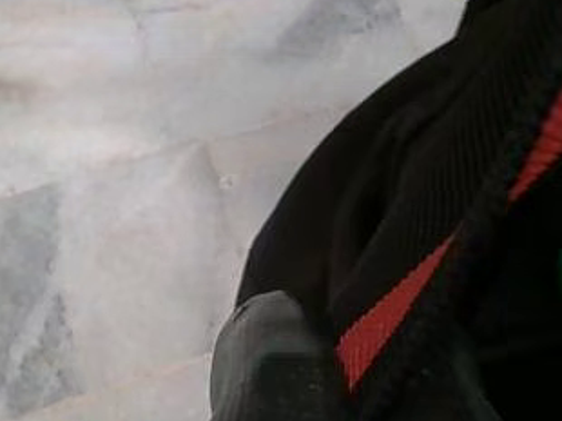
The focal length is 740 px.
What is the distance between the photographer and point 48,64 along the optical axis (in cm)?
88.0

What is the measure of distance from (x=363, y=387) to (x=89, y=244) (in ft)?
2.507

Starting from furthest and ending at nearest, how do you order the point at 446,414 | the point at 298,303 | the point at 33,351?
the point at 33,351 → the point at 298,303 → the point at 446,414

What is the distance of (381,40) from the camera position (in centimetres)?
91.5

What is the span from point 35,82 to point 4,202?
15.3 cm

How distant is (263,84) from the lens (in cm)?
88.2

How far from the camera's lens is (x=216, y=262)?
799 millimetres

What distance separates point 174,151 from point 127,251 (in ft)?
0.426

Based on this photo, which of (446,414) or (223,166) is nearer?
(446,414)

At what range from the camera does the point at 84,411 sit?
0.729 m

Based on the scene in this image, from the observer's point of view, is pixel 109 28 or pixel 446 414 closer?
pixel 446 414

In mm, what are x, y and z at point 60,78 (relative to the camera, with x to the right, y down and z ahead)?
(-261, -154, 873)

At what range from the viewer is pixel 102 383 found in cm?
74.0

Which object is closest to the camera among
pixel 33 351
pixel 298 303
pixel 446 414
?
pixel 446 414

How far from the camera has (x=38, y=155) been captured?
836mm

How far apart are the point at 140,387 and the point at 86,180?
9.59 inches

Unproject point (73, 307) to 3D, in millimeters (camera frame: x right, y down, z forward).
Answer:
(-222, 104, 770)

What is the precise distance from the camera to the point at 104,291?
0.778m

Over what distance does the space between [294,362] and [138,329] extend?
0.723 metres

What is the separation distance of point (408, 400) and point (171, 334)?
0.722 meters

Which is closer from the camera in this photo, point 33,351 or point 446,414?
point 446,414

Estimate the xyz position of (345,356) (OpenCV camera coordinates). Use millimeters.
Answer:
(6, 14, 71)

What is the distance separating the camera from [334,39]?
2.988 feet
